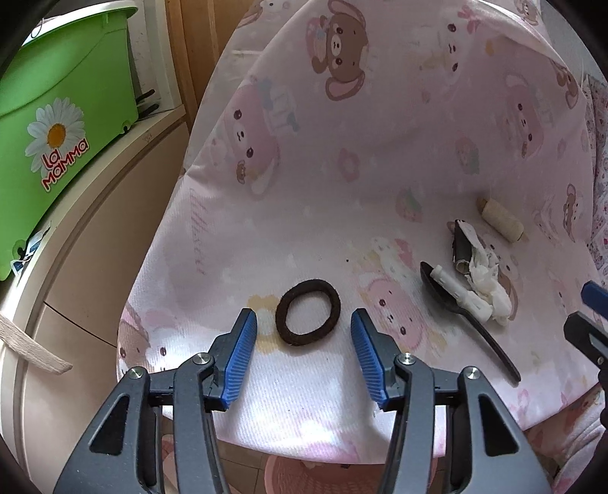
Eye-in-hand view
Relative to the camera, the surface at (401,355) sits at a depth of 8 cm.
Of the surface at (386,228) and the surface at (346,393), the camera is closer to the surface at (346,393).
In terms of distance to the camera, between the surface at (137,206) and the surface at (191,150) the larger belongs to the surface at (137,206).
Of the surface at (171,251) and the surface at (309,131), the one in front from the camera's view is the surface at (171,251).
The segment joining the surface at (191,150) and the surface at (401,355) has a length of 26 cm.
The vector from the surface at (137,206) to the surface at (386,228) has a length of 38 cm.
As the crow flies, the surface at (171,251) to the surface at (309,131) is 13 cm.
